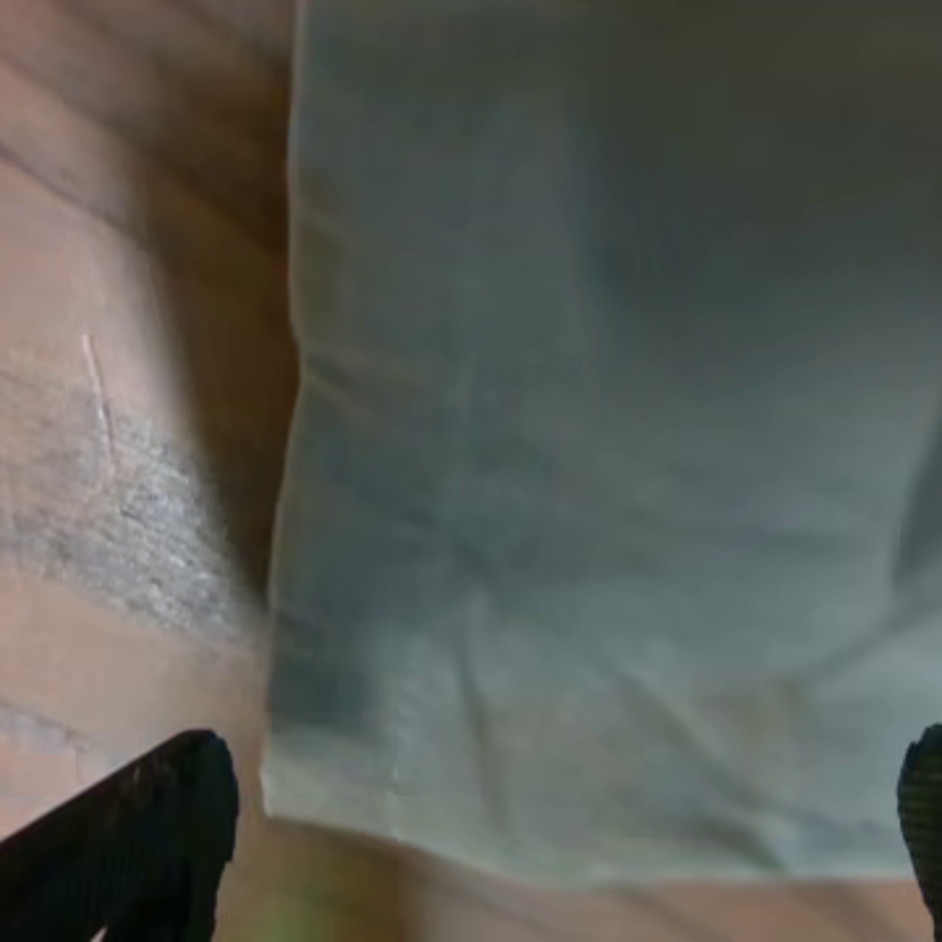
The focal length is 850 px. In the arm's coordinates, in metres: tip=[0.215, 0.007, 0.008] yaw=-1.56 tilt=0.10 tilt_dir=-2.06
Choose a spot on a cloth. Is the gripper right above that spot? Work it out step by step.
Cloth: at (846, 430)
Going straight down, the gripper lands at: (552, 635)
Offset right in the picture: about 0.036 m
Offset up in the picture: about 0.031 m
Picture right, in the arm's axes = (cos(yaw), sin(yaw)) = (cos(-1.56), sin(-1.56)) = (0.011, -1.000)
Picture up, in the arm's axes = (-sin(yaw), cos(yaw)) = (1.000, 0.011)
Move = offset right * picture right + offset up * picture up = 0.036 * (0.011, -1.000) + 0.031 * (1.000, 0.011) = (0.031, -0.036) m
Goal = tip + move = (0.215, 0.007) + (0.031, -0.036) = (0.246, -0.029) m
Distance to move = sqrt(0.031^2 + (-0.036)^2) = 0.048 m
Lined up (within 0.02 m)? 0.048 >= 0.02, so no
